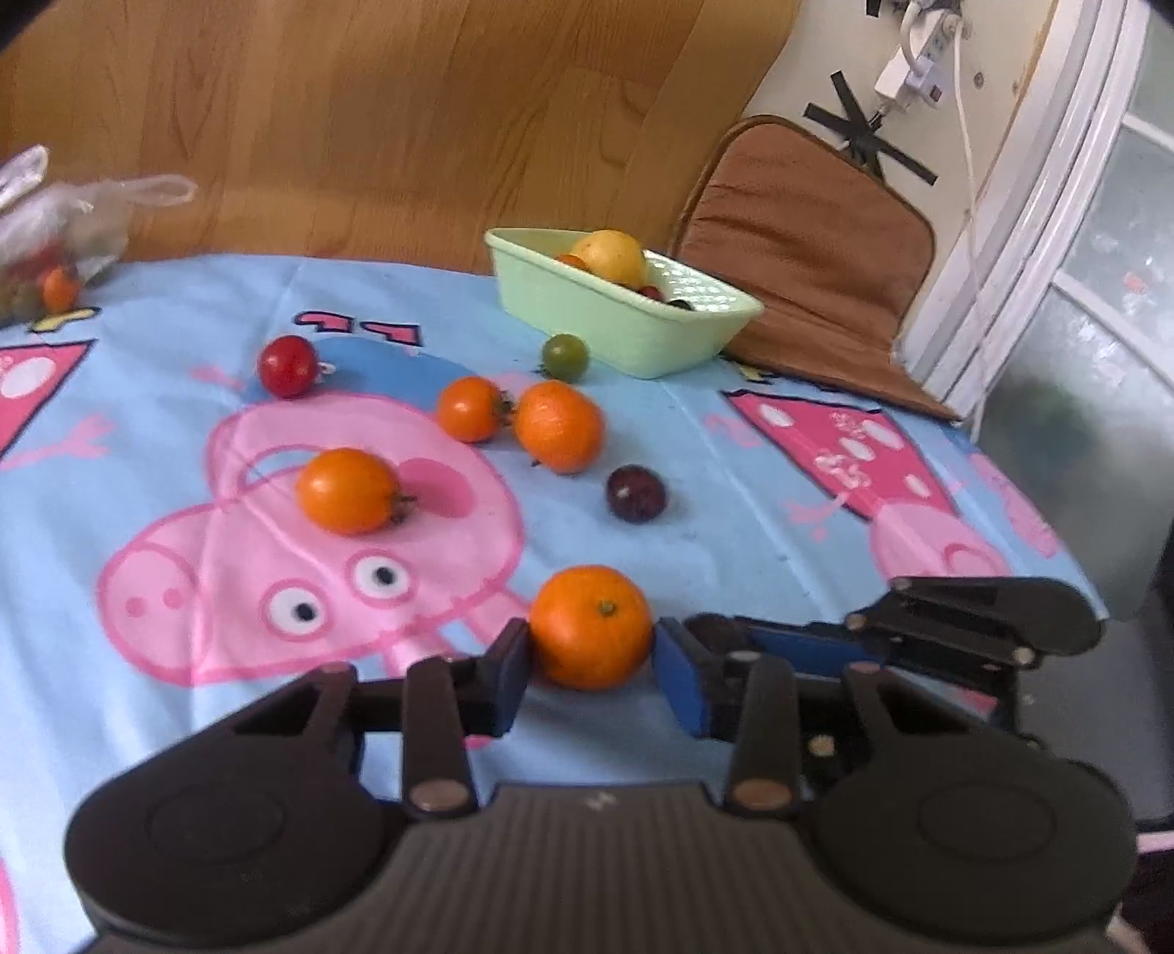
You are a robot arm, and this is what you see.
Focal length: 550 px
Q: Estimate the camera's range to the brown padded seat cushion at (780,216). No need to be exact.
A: 49 cm
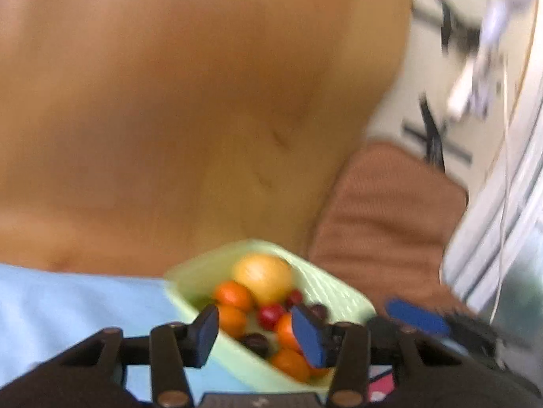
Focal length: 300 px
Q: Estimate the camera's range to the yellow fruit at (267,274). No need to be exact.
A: 31 cm
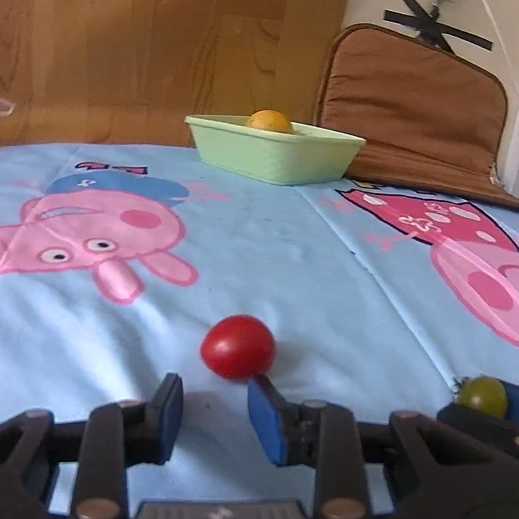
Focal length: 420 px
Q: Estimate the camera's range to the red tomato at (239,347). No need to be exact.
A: 17 cm
